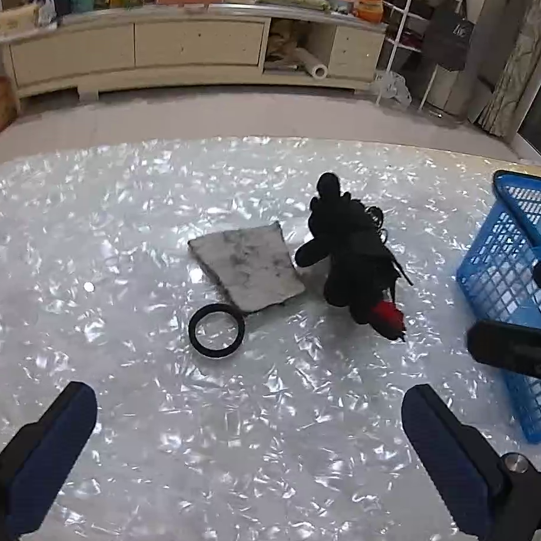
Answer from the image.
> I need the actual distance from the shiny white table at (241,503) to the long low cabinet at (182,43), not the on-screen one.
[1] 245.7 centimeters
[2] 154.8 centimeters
2
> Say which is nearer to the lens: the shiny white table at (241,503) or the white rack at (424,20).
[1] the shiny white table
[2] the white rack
1
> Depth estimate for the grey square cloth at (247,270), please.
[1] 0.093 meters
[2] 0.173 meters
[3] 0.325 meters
3
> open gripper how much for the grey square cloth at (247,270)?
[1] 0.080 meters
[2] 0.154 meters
1
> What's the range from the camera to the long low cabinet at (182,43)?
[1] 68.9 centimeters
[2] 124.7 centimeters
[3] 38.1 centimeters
2
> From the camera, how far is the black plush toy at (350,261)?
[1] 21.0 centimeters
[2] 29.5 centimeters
2
